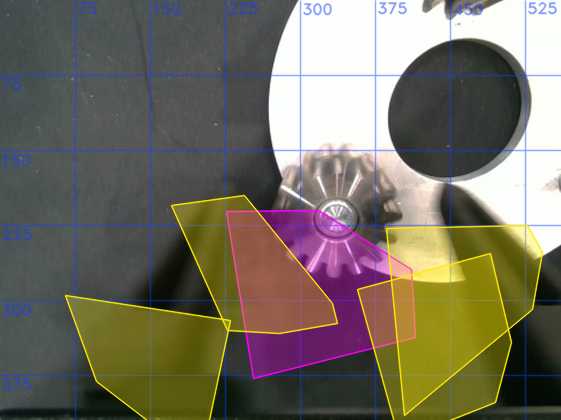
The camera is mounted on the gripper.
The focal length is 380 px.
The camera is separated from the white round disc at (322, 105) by 0.14 m.
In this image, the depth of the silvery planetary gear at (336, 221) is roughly 0.11 m.
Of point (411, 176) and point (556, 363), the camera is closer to point (556, 363).
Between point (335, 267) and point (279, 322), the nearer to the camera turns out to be point (335, 267).
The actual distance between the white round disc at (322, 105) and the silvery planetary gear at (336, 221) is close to 0.05 m.
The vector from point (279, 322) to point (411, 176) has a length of 0.09 m.
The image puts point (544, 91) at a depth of 0.13 m.
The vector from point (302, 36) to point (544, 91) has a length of 0.09 m.
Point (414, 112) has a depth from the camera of 0.14 m.
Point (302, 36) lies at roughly 0.13 m from the camera.
